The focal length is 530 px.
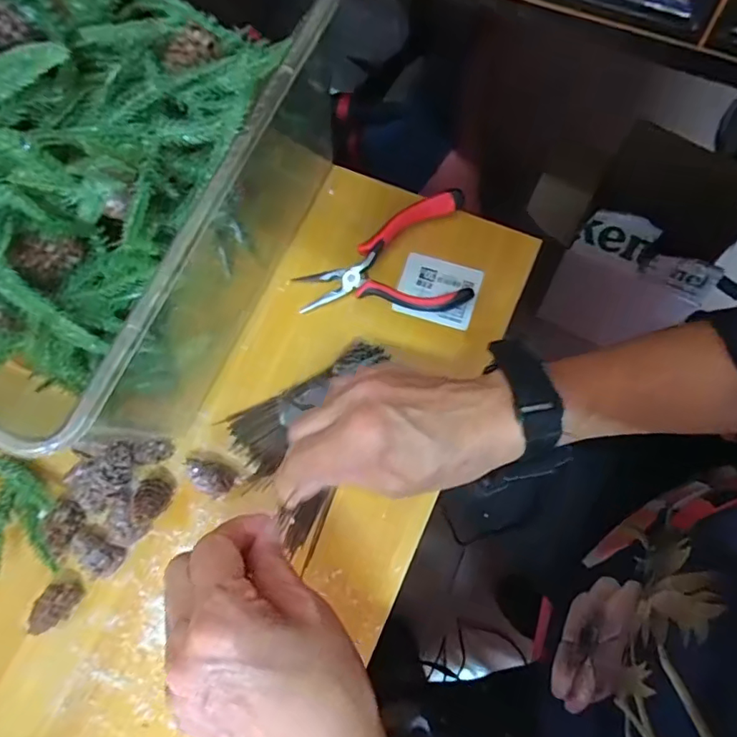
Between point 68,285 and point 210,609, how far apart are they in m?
0.206

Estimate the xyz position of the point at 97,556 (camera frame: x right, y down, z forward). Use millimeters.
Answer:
(-174, 123, 353)

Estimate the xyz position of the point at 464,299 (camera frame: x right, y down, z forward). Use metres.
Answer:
(0.072, -0.050, 0.384)

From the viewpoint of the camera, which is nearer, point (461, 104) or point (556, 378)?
point (556, 378)

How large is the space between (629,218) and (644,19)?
38.6 cm

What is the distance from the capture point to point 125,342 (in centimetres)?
25.7

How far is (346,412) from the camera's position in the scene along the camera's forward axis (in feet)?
0.882

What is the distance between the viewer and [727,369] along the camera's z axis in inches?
10.83

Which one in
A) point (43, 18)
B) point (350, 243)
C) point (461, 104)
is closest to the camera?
point (43, 18)

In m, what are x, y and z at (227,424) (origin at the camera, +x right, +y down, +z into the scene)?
(-0.100, 0.041, 0.389)

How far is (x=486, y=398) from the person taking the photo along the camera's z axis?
0.919 ft

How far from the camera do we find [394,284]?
41.1cm

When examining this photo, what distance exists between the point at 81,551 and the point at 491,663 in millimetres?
657

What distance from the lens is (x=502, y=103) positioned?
0.739m

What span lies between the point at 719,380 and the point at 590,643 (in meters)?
0.185

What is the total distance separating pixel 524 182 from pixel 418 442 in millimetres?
697

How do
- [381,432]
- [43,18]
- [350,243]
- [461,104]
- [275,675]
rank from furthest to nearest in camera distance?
[461,104], [350,243], [43,18], [381,432], [275,675]

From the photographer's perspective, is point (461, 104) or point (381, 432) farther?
point (461, 104)

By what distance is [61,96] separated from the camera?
0.313m

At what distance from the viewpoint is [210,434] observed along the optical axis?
38.7 cm

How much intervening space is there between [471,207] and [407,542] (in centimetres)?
61.5

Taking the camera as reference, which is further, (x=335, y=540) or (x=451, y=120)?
(x=451, y=120)

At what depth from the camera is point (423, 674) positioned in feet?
2.414
